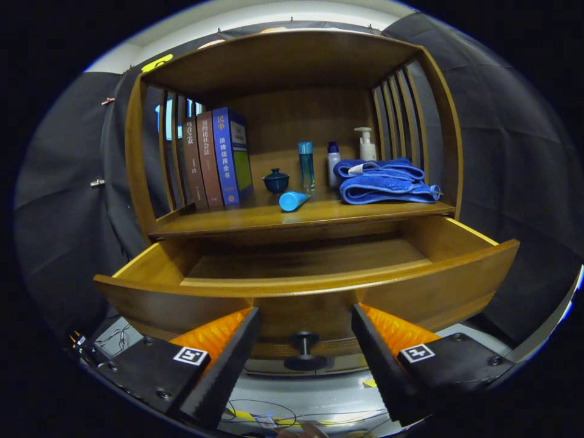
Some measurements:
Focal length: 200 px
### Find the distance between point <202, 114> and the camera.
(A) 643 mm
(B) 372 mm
(B)

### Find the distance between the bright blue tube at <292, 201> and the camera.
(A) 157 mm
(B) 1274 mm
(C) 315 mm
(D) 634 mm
(C)

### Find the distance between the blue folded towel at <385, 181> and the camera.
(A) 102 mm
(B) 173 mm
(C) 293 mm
(C)

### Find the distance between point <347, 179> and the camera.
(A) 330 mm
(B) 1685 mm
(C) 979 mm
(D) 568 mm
(A)

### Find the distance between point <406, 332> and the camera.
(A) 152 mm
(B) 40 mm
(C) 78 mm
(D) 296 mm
(C)

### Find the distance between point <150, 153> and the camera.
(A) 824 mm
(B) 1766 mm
(A)

